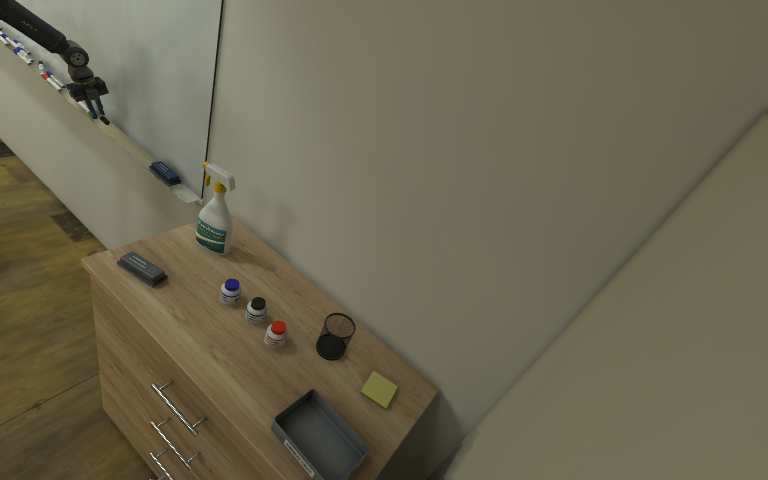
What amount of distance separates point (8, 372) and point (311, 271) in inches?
49.47

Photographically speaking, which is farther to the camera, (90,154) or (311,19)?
(90,154)

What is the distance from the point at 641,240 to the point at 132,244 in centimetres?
123.7

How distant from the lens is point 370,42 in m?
0.894

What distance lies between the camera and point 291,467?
0.827 m

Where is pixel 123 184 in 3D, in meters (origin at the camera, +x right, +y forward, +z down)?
(-1.136, 1.762, -0.242)

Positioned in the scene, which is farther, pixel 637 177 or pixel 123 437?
pixel 123 437

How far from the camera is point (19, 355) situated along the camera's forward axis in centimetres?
155.7

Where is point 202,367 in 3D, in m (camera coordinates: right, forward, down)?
(-0.416, 0.926, 0.292)

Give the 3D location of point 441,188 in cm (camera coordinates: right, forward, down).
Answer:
(13.0, 91.5, -11.7)

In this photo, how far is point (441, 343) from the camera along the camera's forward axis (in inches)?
41.84

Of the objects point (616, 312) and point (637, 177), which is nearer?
point (616, 312)

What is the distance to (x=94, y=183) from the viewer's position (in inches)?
75.68

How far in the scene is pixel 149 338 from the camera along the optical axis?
3.134 feet

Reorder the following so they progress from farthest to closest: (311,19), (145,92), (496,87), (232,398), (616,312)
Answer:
(145,92) > (311,19) > (232,398) > (496,87) > (616,312)

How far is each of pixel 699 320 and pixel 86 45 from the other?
6.611ft

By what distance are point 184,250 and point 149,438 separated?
0.609 m

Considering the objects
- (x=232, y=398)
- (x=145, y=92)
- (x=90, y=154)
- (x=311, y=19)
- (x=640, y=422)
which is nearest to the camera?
(x=640, y=422)

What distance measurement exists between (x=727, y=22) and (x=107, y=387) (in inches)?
70.01

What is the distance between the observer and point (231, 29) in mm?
1111

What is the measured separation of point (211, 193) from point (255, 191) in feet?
0.790

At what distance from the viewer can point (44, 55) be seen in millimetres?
1759

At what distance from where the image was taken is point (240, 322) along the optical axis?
1.056 metres
